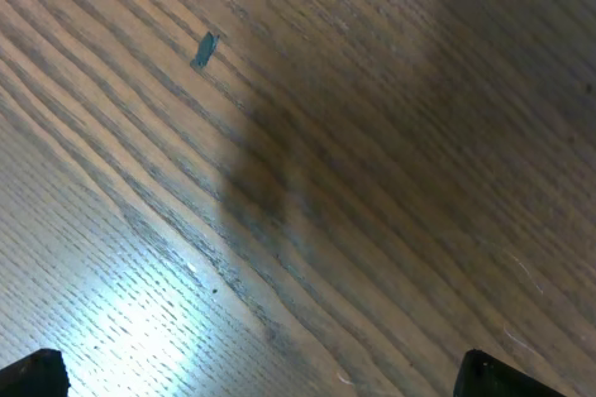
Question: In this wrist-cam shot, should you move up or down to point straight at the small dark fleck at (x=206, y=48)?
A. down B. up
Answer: B. up

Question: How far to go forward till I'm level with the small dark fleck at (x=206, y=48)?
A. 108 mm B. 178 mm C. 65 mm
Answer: A. 108 mm

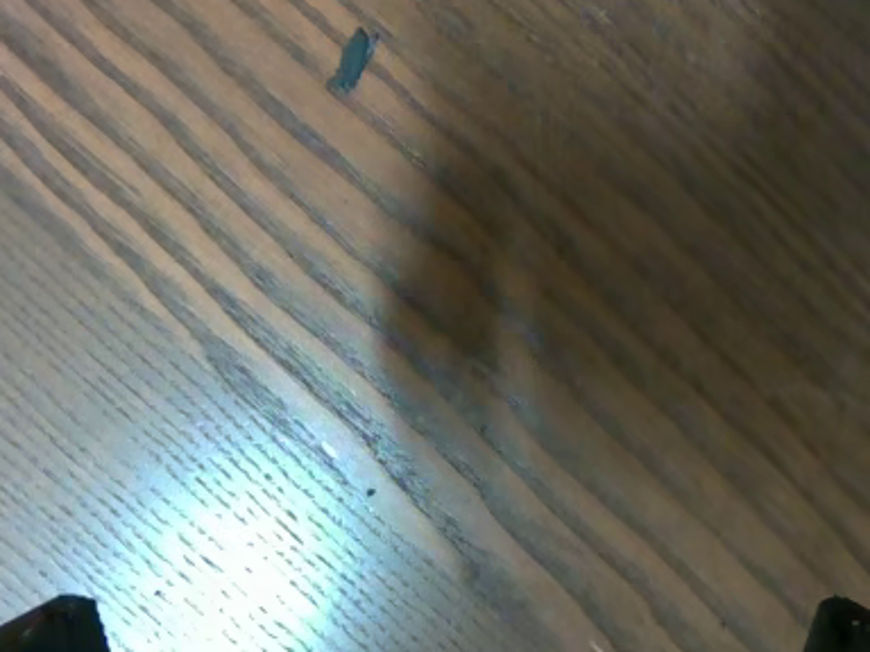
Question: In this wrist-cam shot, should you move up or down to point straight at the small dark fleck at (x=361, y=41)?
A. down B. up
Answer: B. up

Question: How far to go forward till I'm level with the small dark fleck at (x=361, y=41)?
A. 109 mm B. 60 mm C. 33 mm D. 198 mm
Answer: A. 109 mm

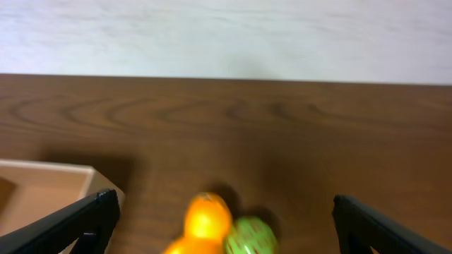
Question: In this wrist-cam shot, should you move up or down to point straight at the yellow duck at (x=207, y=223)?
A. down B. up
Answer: A. down

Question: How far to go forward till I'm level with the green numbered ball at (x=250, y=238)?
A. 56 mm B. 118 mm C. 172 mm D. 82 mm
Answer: B. 118 mm

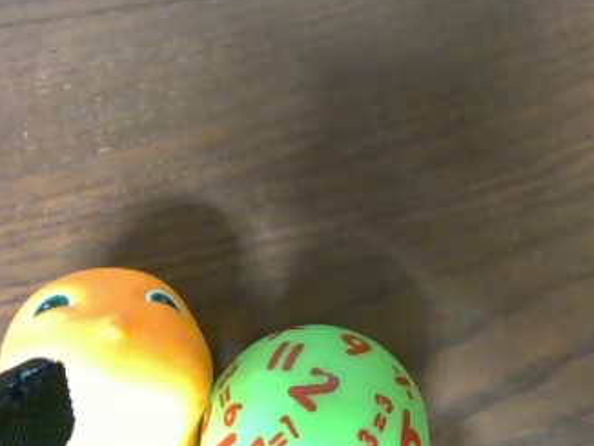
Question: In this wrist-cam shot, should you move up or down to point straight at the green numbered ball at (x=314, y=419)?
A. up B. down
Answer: B. down

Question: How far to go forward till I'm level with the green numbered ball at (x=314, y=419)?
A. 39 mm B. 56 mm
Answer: A. 39 mm

